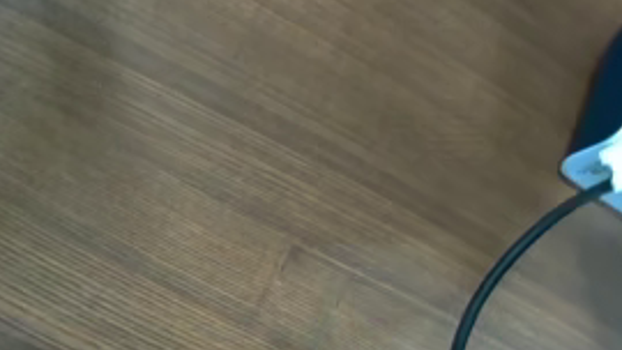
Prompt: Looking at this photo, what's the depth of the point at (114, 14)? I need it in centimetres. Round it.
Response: 37

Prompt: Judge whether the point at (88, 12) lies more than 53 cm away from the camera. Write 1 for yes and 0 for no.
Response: 0

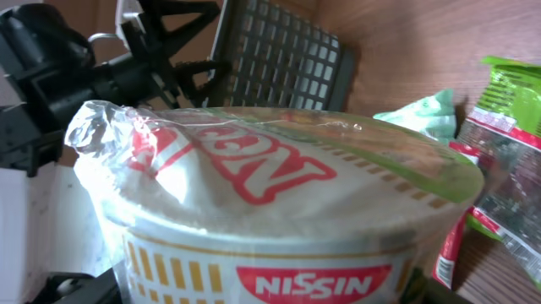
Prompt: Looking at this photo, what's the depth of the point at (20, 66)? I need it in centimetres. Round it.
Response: 27

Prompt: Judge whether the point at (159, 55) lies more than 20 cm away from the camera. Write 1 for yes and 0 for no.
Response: 1

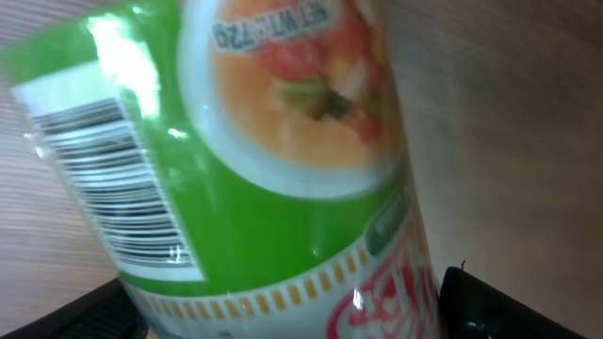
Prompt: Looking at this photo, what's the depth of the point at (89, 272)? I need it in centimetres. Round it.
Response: 15

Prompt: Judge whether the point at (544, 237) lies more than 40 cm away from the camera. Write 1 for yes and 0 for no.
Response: 0

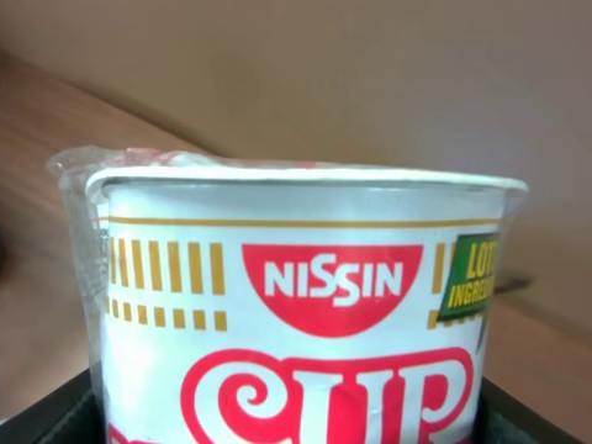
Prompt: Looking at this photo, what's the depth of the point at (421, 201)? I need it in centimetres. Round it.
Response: 6

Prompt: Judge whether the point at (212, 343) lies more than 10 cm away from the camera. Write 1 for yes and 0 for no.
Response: 0

